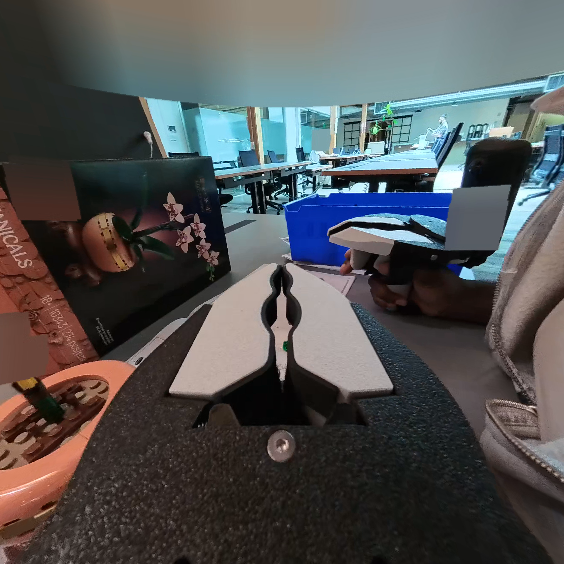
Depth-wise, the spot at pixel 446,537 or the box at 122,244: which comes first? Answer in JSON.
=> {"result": "spot at pixel 446,537"}
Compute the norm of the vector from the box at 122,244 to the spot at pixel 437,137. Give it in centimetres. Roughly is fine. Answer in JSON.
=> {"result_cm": 397}
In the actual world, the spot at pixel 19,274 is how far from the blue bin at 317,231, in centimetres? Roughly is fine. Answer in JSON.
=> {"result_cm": 35}
